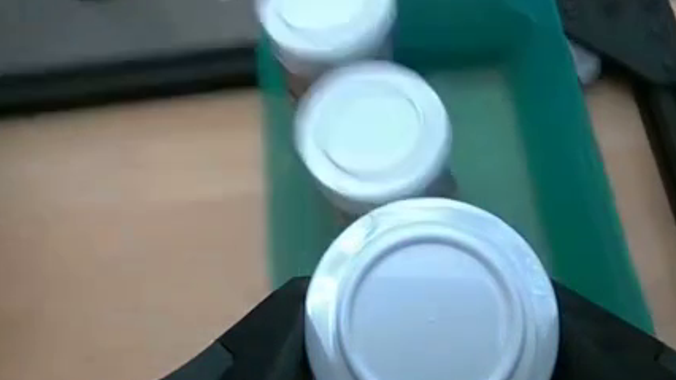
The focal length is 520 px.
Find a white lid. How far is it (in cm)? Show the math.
Location: (432, 310)
Edge pixels: (307, 327), (557, 327)
Size in the image = 557 - 307 = 250 px
Physical size ≈ 4.1 cm
Depth = focal length × physical size / size in the image = 520 × 4.1 / 250 = 8.5 cm
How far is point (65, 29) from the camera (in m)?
1.41
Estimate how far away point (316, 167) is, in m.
0.15
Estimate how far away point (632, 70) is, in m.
0.25
